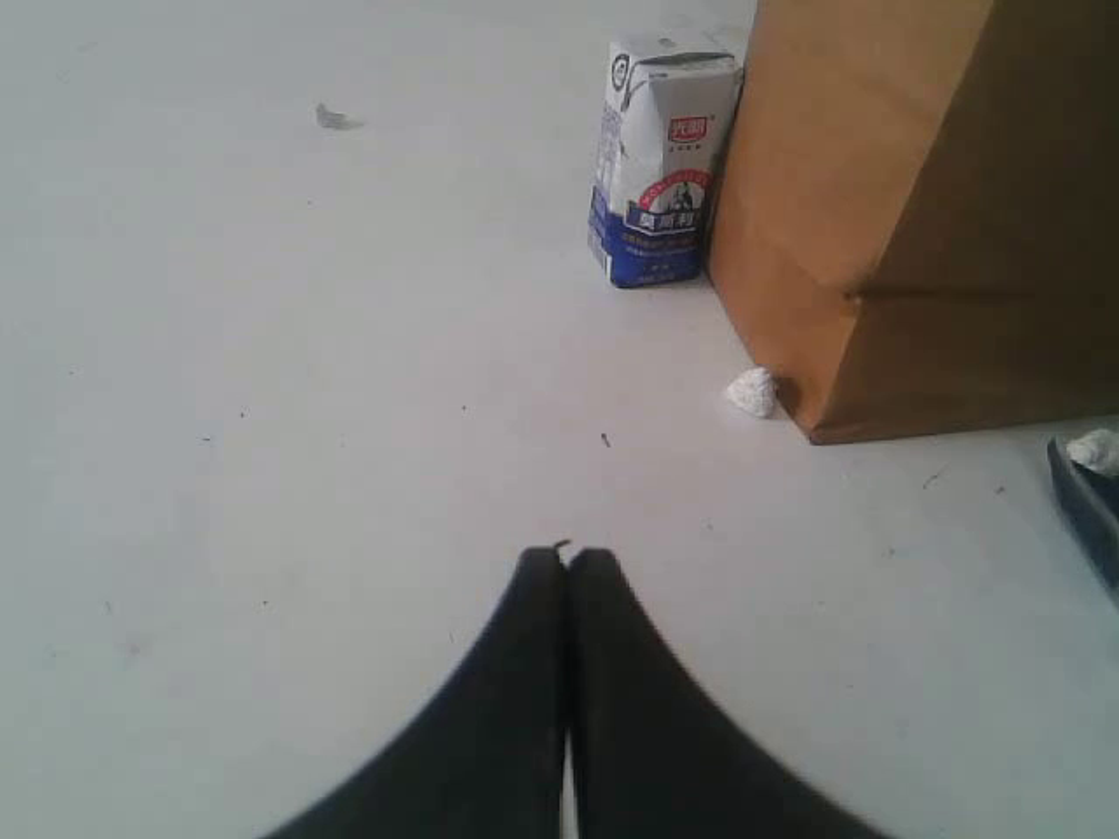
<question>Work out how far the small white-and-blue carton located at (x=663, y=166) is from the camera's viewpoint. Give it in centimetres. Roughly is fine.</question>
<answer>approximately 35cm</answer>
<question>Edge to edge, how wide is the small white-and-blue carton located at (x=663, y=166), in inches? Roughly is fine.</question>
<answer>approximately 2in</answer>
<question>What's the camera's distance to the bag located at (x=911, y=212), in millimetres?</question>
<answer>approximately 271mm</answer>
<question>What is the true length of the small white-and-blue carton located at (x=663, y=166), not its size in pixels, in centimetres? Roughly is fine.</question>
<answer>approximately 11cm</answer>
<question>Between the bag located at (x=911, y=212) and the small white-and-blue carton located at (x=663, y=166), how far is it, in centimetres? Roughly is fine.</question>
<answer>approximately 11cm</answer>
